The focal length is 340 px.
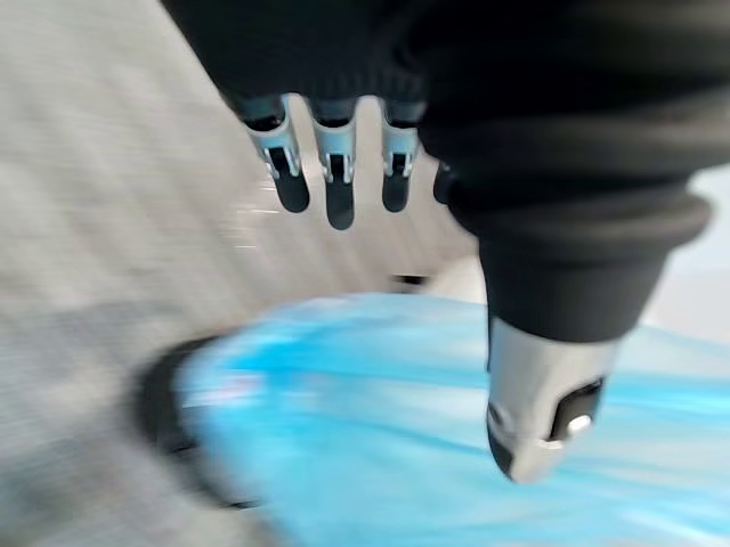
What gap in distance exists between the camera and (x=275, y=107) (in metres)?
0.109

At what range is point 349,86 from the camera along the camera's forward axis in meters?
0.070

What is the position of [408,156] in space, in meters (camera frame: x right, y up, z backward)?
(0.014, 0.055, -0.149)

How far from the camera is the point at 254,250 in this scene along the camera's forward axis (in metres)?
0.738

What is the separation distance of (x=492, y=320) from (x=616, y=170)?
0.120 feet

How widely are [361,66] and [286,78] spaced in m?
0.017

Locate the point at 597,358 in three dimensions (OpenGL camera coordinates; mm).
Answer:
(43, -15, -67)

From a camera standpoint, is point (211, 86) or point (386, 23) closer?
point (386, 23)

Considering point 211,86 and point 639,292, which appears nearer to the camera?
point 639,292

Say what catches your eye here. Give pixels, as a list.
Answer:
- small dark bin (161, 401)

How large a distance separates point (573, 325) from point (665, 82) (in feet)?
0.121

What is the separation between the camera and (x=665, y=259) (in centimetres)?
5.5

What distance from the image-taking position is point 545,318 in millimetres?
60

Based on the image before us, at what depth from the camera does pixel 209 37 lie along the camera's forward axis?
0.061 m

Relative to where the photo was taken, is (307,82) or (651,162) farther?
(307,82)

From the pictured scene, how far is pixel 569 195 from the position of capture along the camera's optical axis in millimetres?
50

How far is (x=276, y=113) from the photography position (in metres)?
0.115
